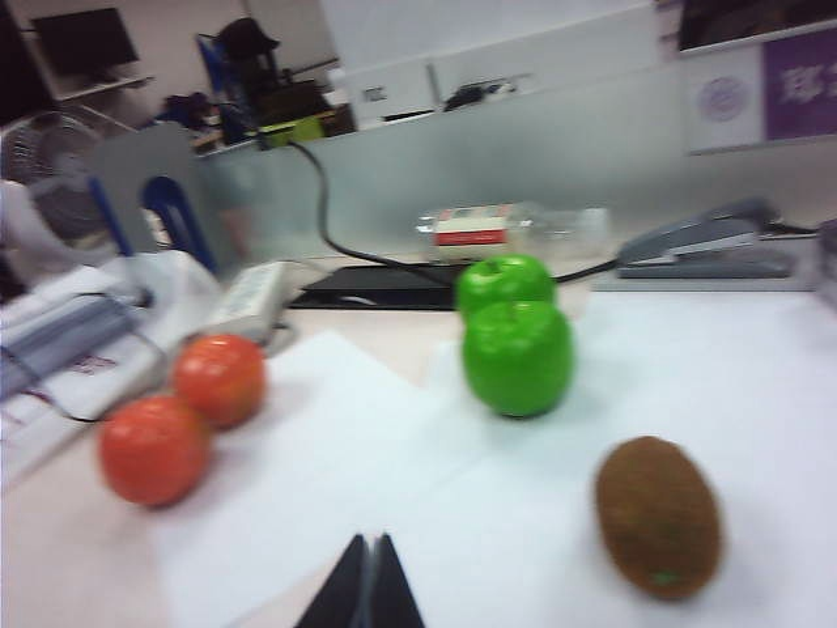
The apple at pixel [518, 360] stays put; to reach it, must the power strip at pixel [251, 304] move farther from the camera or closer to it? -> closer
Along the horizontal axis of the image, is the apple at pixel [518, 360] left or right of the stapler at pixel [725, 242]? -> left
On screen, relative to the stapler at pixel [725, 242], is the apple at pixel [518, 360] up or down? -> down
